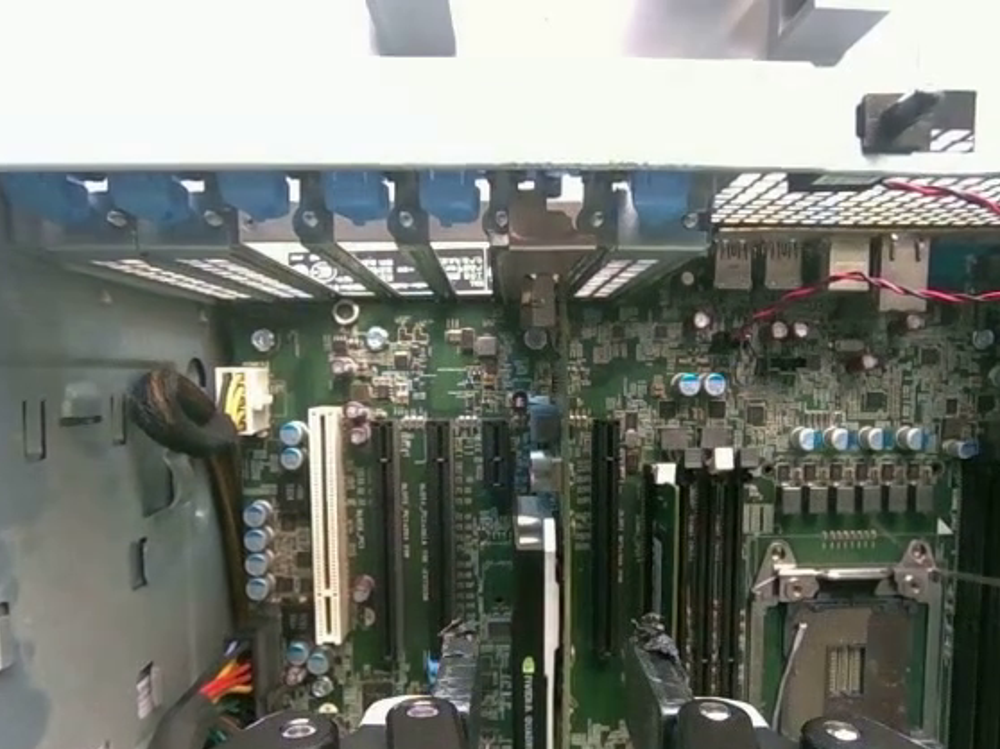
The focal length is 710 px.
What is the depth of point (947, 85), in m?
0.112
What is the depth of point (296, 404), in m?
0.261
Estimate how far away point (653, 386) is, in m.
0.264
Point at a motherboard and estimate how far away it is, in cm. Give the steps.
Position in the image: (724, 473)
Edge pixels: (249, 598), (958, 506)
Apparent span = sqrt((958 - 249)**2 + (598 - 506)**2) = 715 px
Physical span ~ 27.2 cm
Depth = focal length * physical span / apparent span = 710 * 27.2 / 715 = 27.0 cm
